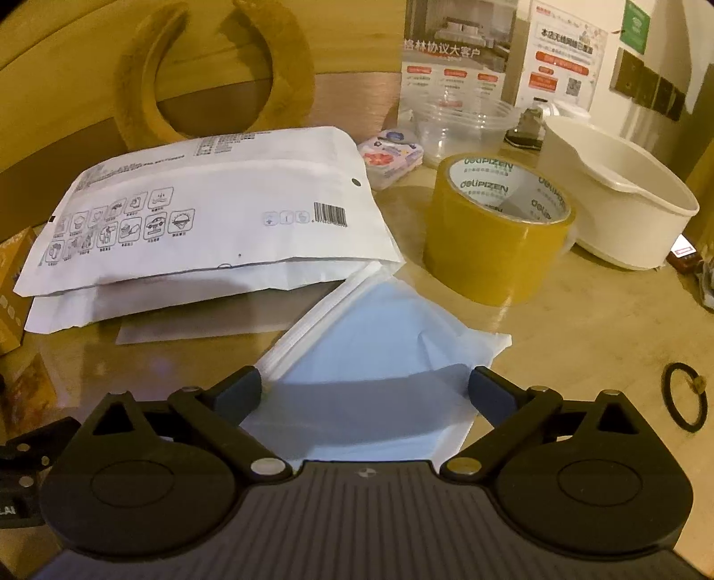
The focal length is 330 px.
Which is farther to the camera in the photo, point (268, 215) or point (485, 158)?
point (485, 158)

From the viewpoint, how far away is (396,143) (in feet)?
1.028

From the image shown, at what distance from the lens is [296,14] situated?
0.711 feet

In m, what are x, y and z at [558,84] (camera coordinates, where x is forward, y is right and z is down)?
(0.352, 0.275, -0.291)

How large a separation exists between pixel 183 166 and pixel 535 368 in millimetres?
258

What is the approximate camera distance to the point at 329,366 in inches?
6.11

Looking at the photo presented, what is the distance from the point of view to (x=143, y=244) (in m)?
0.165

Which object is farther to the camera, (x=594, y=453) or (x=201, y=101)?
(x=201, y=101)

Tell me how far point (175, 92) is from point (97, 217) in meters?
0.149

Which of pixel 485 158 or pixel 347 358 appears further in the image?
pixel 485 158

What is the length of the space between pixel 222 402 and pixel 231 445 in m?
0.035

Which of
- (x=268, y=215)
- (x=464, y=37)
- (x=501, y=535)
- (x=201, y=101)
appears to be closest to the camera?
(x=501, y=535)

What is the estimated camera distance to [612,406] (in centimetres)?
6.9

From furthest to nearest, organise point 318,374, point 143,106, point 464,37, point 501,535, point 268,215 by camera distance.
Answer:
1. point 464,37
2. point 143,106
3. point 268,215
4. point 318,374
5. point 501,535

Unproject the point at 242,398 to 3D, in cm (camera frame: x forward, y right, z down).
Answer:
(10.8, -4.3, 3.8)

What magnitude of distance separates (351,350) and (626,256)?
0.757ft

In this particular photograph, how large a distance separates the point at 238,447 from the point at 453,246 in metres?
0.163

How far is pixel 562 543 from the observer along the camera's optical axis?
3.2 cm

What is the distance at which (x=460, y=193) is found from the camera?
17.4 cm

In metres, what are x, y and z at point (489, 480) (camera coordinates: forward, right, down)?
(0.055, 0.024, 0.038)

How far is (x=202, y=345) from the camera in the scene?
0.554 ft

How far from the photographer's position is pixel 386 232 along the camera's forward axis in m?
0.205

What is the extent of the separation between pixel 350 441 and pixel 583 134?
1.199 feet
